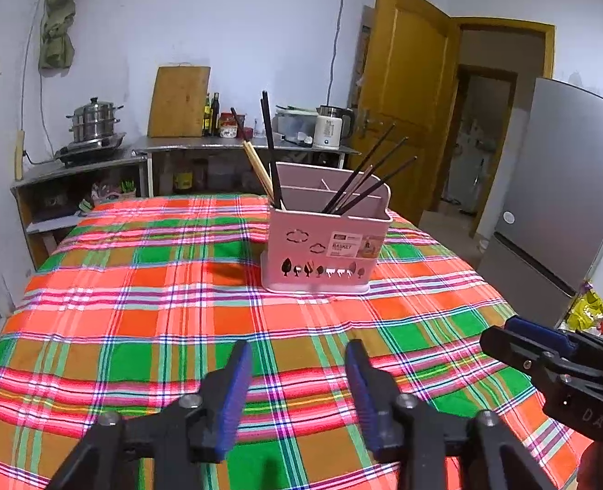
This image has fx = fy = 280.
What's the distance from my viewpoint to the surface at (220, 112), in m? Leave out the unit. 1.540
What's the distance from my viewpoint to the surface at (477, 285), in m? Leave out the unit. 0.421
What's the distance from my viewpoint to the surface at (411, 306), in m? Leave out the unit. 0.356
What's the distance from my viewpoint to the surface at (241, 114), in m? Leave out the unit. 1.602
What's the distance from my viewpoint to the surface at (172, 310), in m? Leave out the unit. 0.286
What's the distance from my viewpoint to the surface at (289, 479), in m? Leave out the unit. 0.152
